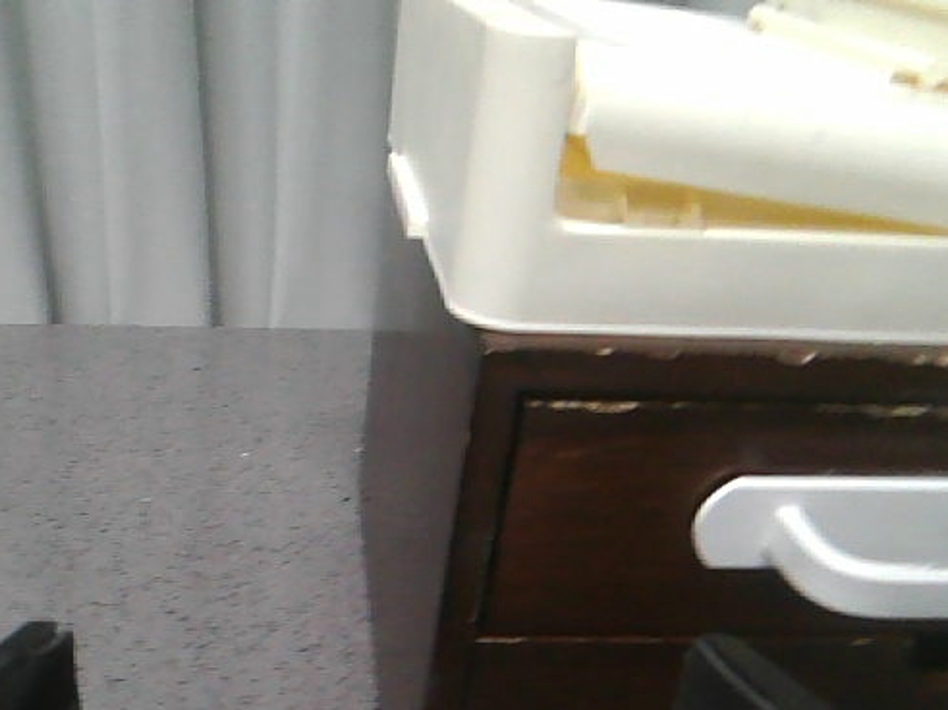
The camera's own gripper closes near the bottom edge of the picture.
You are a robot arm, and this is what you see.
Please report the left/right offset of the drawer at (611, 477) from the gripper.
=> 6.5 centimeters right
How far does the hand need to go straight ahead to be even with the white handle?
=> 14.3 centimeters
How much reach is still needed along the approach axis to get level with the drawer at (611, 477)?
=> 14.4 centimeters
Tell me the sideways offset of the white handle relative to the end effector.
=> 13.9 centimeters right
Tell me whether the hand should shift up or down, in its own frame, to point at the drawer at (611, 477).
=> down
